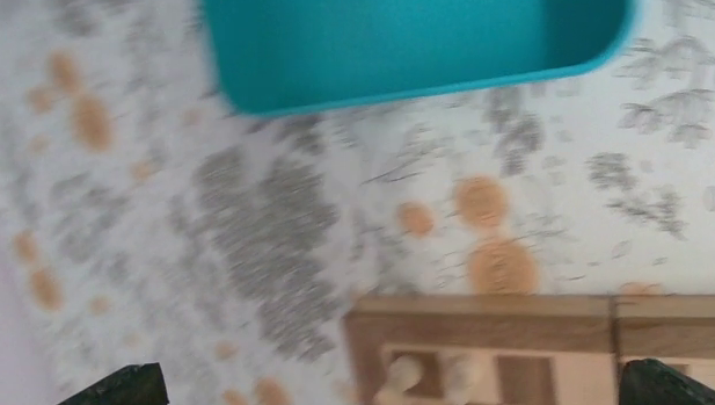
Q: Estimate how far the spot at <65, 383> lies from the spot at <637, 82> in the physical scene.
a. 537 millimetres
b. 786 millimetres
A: a. 537 millimetres
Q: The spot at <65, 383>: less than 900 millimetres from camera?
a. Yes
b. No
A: a. Yes
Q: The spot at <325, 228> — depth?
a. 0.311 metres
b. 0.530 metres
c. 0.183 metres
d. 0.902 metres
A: a. 0.311 metres
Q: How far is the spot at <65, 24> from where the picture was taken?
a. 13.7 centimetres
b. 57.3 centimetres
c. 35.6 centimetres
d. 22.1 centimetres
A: c. 35.6 centimetres
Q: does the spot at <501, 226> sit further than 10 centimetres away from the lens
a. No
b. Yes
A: b. Yes
